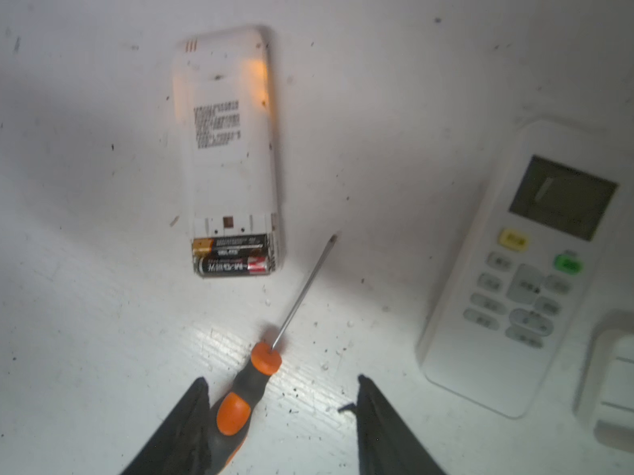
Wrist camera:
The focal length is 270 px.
The approach-axis offset between the TCP and the remote is 3.5 inches.
Moving straight along its axis, the tool tip reaches the level of the screwdriver after 1.2 inches.
The gripper's remaining advance to be level with the batteries is 2.8 inches.
To line up with the batteries, the gripper must shift left.
